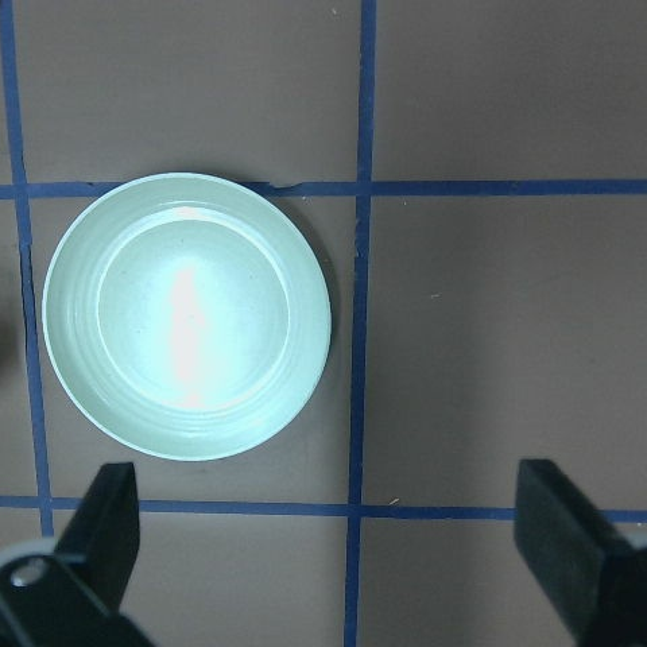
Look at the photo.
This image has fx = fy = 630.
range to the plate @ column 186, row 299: 43.9 centimeters.
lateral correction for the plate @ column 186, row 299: Left: 8.3 centimeters.
